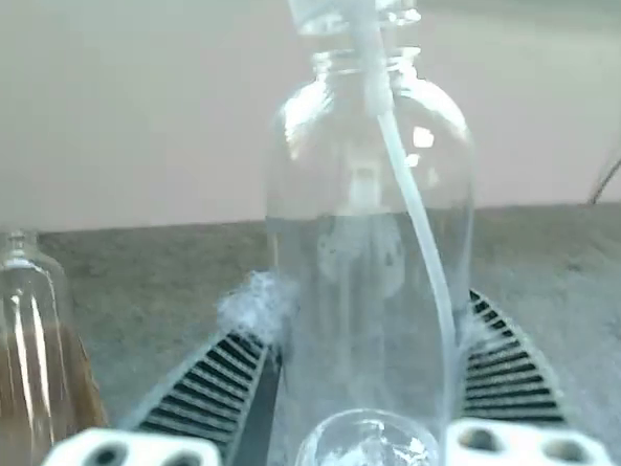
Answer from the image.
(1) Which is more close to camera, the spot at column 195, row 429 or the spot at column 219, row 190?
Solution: the spot at column 195, row 429
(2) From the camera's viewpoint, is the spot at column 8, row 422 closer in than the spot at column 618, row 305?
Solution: yes
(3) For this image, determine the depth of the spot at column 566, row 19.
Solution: around 0.485 m
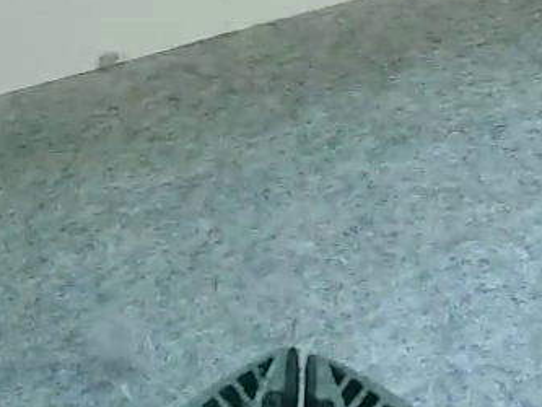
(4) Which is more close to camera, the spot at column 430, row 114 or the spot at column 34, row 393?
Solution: the spot at column 34, row 393
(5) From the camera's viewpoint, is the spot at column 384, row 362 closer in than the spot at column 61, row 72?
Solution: yes
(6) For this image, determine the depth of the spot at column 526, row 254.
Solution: around 0.260 m
